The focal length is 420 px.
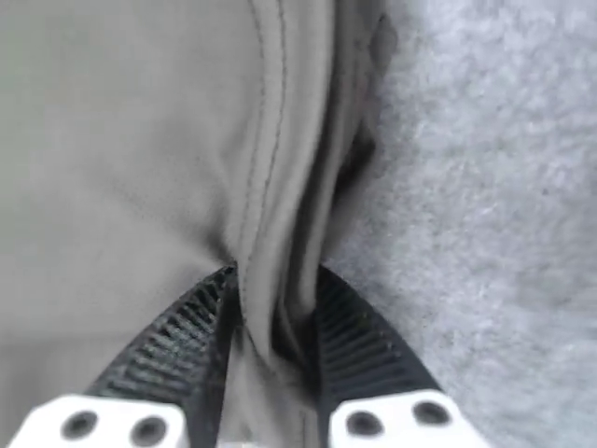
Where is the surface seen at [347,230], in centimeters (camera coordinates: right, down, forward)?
(1.5, 0.3, 11.9)

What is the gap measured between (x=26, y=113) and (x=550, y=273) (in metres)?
0.153

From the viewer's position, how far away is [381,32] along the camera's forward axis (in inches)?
3.98

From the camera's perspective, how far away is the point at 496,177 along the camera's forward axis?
110mm

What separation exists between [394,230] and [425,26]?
5.1 centimetres

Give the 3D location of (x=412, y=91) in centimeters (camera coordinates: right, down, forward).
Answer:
(2.9, -3.2, 10.5)

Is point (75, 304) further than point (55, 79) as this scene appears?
Yes

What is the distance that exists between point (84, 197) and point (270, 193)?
0.199 ft

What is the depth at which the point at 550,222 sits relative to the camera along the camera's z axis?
0.112m

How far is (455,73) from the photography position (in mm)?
103

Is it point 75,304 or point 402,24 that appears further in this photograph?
point 75,304

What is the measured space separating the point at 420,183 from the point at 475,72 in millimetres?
29

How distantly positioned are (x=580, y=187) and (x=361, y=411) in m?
0.081

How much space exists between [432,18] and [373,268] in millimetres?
66

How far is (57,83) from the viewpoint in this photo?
0.116 meters

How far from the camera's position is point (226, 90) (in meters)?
0.108

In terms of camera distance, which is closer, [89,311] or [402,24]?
[402,24]

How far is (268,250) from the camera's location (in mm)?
103

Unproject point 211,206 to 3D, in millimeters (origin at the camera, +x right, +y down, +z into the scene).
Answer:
(-23, -3, 118)

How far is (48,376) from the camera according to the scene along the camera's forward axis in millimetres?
146

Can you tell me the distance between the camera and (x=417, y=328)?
5.00 inches
